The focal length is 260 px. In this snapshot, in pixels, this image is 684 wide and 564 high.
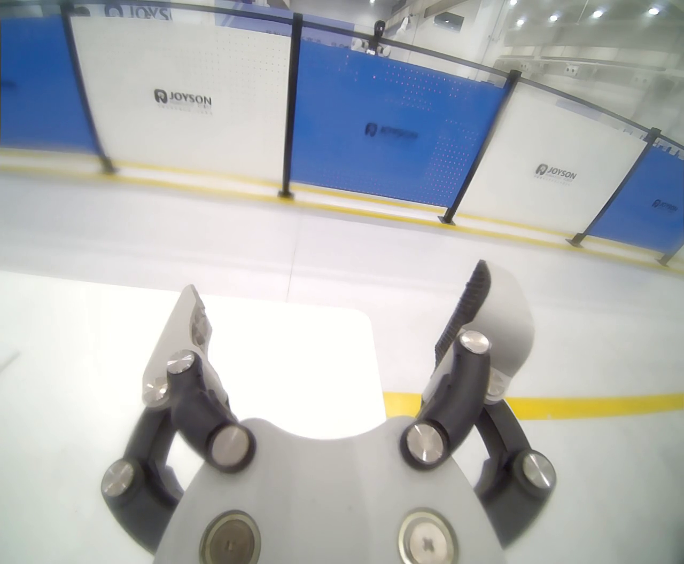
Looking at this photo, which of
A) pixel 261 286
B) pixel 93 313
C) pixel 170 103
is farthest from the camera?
pixel 170 103

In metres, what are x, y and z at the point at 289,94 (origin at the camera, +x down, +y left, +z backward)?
(-1.200, 0.302, -1.696)

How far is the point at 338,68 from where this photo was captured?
1.601m

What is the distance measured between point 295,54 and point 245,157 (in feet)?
2.595

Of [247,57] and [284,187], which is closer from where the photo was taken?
[247,57]

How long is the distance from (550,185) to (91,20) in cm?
359.1

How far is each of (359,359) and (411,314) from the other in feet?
3.341

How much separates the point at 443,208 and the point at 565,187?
1.085 meters

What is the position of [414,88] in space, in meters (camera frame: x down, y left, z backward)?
(-1.234, -0.541, -1.670)

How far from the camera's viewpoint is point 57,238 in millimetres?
1408

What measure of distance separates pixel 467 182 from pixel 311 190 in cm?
130.0

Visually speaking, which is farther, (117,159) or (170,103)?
(117,159)

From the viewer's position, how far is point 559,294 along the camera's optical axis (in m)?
1.718

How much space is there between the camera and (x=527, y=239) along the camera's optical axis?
7.237 feet

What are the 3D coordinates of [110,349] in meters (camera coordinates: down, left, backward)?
(0.114, 0.331, -0.367)

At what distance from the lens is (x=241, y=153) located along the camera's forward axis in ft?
6.470

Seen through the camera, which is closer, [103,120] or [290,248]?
[290,248]

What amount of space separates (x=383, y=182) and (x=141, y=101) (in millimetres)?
1871

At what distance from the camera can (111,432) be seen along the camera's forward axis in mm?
293

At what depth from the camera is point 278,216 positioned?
185.4 centimetres

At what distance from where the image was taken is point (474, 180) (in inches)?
82.33

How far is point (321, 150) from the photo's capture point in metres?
1.929

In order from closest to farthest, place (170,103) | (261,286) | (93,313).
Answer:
1. (93,313)
2. (261,286)
3. (170,103)
